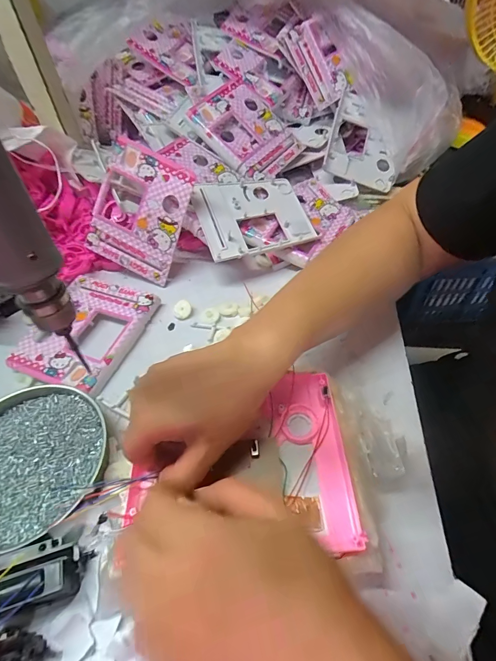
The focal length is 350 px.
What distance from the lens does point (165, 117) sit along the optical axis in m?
0.486

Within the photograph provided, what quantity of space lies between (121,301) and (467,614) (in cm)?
41.6

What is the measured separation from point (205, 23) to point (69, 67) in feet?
0.734

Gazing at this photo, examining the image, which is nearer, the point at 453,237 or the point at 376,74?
the point at 453,237

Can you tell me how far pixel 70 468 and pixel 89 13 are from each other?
63.1 cm

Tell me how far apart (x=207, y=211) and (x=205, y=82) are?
0.225 metres

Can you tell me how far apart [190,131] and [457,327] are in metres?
0.908

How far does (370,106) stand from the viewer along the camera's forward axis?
19.66 inches

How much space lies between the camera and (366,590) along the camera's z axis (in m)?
0.244

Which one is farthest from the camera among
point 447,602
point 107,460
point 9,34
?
point 9,34

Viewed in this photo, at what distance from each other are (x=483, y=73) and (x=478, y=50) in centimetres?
13.0

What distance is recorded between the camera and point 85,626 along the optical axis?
23.2cm

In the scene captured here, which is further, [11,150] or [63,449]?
[11,150]

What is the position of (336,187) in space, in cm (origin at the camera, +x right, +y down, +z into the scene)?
(13.3, -21.6, 52.4)

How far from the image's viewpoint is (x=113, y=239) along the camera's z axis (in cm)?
44.0

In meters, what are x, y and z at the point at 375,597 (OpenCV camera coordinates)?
(0.089, 0.185, 0.241)

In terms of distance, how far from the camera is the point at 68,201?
0.482 m

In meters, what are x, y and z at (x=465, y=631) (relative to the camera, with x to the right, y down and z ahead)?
(0.142, 0.197, 0.227)

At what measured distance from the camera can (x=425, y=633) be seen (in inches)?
8.99

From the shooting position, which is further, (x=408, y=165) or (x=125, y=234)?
(x=408, y=165)

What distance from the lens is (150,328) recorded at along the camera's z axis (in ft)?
1.333

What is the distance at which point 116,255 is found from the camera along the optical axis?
443mm

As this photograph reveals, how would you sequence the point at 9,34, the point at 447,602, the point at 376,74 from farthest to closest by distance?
the point at 376,74 > the point at 9,34 > the point at 447,602
